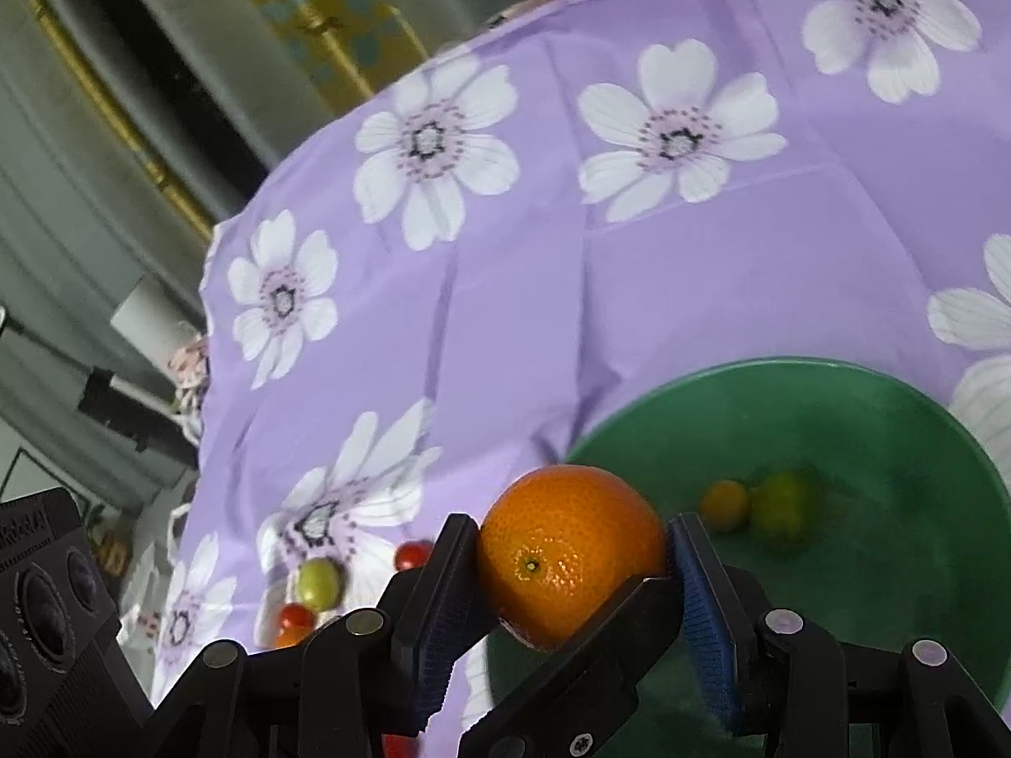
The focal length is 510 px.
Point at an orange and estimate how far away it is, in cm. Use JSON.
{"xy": [566, 534], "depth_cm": 10.0}
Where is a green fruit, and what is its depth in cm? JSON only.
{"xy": [318, 575], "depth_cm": 33.4}
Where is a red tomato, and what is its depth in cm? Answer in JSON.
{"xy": [414, 549], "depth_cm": 31.5}
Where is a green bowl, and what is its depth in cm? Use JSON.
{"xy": [909, 549], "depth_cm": 18.7}
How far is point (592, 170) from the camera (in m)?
0.528
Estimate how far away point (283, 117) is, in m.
0.829
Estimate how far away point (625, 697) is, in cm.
8.1
